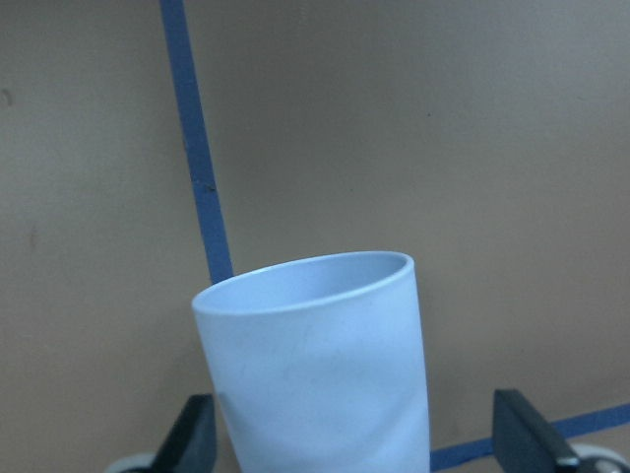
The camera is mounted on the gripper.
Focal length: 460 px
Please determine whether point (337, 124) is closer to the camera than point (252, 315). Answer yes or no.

No

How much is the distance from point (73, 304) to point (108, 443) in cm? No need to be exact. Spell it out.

Six centimetres

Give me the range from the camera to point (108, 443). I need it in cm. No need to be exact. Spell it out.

Twenty centimetres

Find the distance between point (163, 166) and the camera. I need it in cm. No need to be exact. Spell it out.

Twenty centimetres

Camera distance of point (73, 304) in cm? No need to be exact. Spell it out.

Twenty centimetres

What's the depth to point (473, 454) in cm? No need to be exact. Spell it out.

Twenty-two centimetres

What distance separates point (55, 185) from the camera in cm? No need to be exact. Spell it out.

Nineteen centimetres

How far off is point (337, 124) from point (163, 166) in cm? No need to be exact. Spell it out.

Eight centimetres

